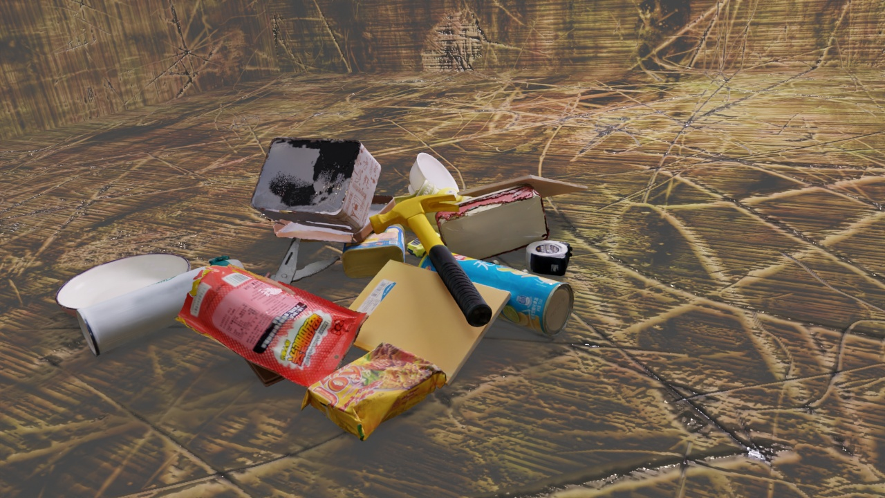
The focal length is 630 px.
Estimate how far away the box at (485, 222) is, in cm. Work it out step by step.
Opposite edges: (441, 236), (543, 206)
True size across the view ~ 16.9 cm
Size in the image = sqrt((543 - 441)**2 + (236 - 206)**2) = 106 px
Distance = focal length * true size / size in the image = 630 * 16.9 / 106 = 100.4 cm
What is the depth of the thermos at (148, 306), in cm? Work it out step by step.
Opposite edges: (77, 313), (204, 269)
True size across the view ~ 19.0 cm
Size in the image = sqrt((204 - 77)**2 + (313 - 269)**2) = 134 px
Distance = focal length * true size / size in the image = 630 * 19.0 / 134 = 89.3 cm
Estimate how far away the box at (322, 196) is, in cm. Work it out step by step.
Opposite edges: (252, 199), (393, 199)
True size across the view ~ 23.2 cm
Size in the image = 393 - 252 = 141 px
Distance = focal length * true size / size in the image = 630 * 23.2 / 141 = 103.7 cm
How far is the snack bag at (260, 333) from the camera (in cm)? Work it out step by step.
Opposite edges: (192, 283), (347, 353)
True size across the view ~ 20.7 cm
Size in the image = sqrt((347 - 192)**2 + (353 - 283)**2) = 170 px
Distance = focal length * true size / size in the image = 630 * 20.7 / 170 = 76.7 cm
